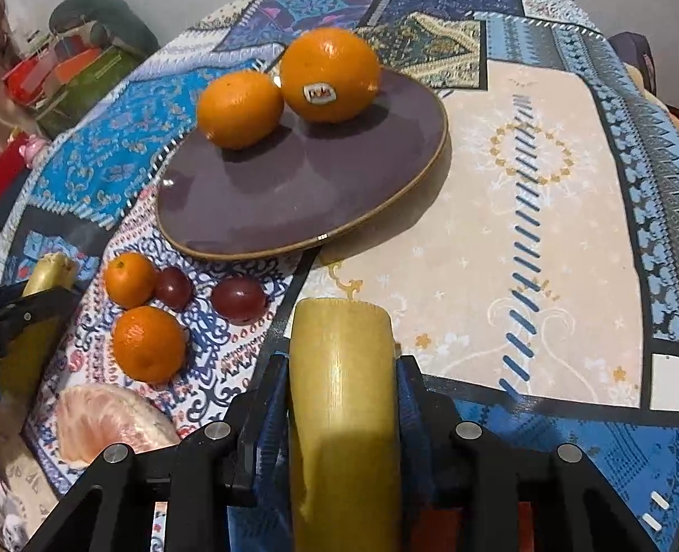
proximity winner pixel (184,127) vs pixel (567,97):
pixel (567,97)
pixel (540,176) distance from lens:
16.7 centimeters
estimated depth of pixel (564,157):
16.9 centimeters
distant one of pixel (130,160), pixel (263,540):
pixel (130,160)
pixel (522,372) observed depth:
12.2 centimeters
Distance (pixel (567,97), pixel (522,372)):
21.7 centimeters
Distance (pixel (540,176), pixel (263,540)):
22.4 centimeters
